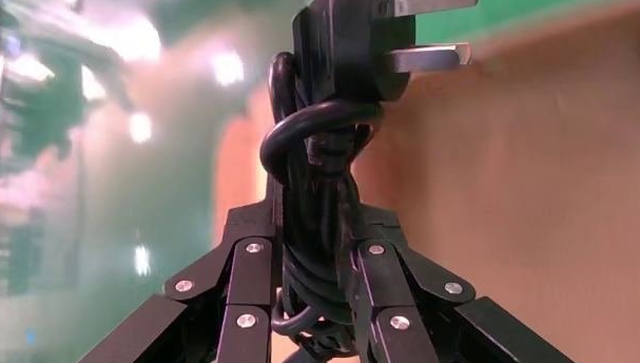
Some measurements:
Q1. depth of point x=318, y=206
Reply in plain English.
A1. Around 14.3 centimetres.

Q2. Looking at this photo, is point x=464, y=179 or point x=626, y=94 farther from where the picture was taken? Reply in plain English.
A2. Point x=464, y=179 is deeper.

Q3. Point x=352, y=120 is it farther from camera than point x=392, y=183? True or false?
A3. False.

Q4. How distant is point x=429, y=184 from point x=392, y=183? Reply in plain English.
A4. Approximately 2.9 centimetres.

Q5. distance from camera to point x=429, y=184? Reply in plain English.
A5. 33.7 centimetres or so.

